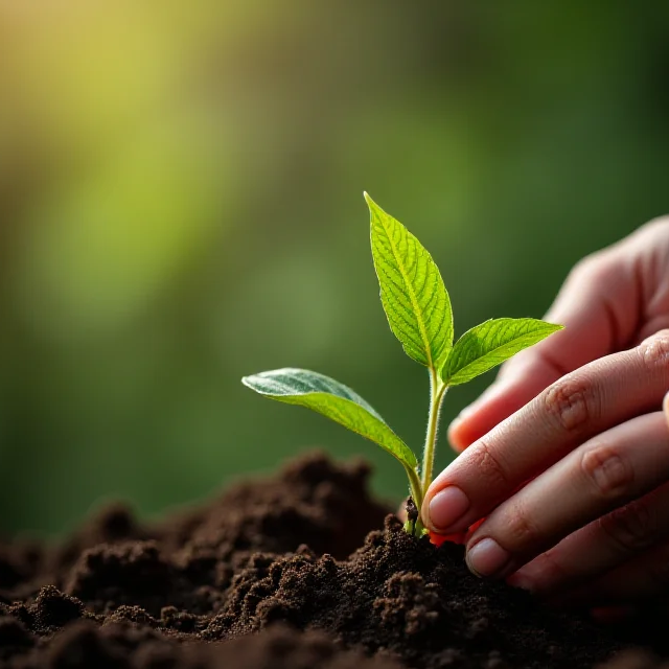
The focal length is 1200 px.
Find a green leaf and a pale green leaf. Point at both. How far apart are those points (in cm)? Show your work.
Green leaf: pixel (410, 291), depth ≈ 30.0 cm
Pale green leaf: pixel (329, 405), depth ≈ 28.8 cm
Offset across the image ≈ 3.5 cm
Depth offset = 30.0 − 28.8 = 1.2 cm
Straight-line distance = √(offset across the image² + depth offset²) = √(3.5² + 1.2²) = 3.7 cm
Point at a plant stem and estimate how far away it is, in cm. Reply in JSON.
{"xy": [428, 457], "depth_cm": 31.3}
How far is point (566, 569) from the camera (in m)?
0.32
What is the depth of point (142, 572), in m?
0.33
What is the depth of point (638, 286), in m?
0.41
